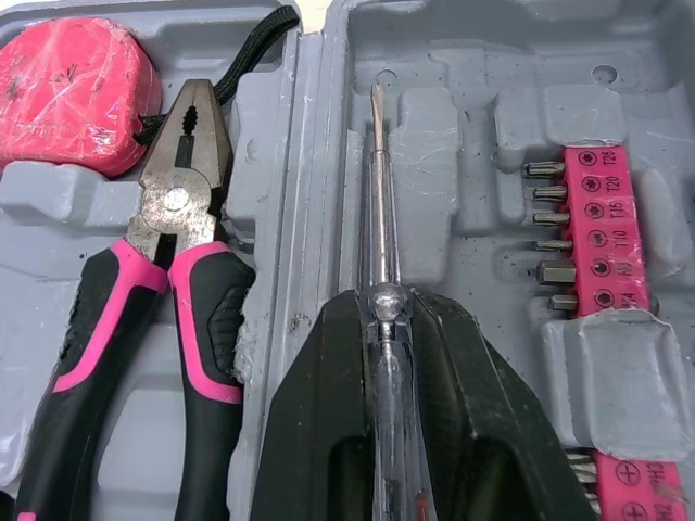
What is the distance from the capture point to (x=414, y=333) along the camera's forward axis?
0.302 feet

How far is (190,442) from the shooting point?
0.102 m

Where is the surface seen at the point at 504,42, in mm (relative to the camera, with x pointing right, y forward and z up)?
(51, 142, 73)

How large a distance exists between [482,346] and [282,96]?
0.096 m

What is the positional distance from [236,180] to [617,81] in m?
0.122

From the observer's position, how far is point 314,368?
7.1 cm

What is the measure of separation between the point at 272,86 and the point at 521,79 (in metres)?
0.081

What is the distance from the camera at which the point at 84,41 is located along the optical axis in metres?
0.143

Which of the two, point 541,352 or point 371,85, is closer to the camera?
point 541,352

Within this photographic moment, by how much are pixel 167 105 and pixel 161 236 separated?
0.060 metres

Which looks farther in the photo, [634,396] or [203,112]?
[203,112]

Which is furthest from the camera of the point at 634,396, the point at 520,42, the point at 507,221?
the point at 520,42

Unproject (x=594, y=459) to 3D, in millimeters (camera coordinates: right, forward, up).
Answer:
(54, 94, -44)

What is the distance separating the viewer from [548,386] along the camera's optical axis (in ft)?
0.332

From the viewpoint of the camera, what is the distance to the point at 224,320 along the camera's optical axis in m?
0.110

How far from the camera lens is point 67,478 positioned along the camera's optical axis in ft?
0.340

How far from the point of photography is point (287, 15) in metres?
0.135

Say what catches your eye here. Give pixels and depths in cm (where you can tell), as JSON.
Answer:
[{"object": "pliers", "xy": [174, 217], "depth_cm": 12.2}, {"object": "clear-handled screwdriver", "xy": [379, 185]}, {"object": "tool case", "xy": [477, 119], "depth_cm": 13.2}, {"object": "bit strips", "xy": [603, 228], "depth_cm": 10.7}]
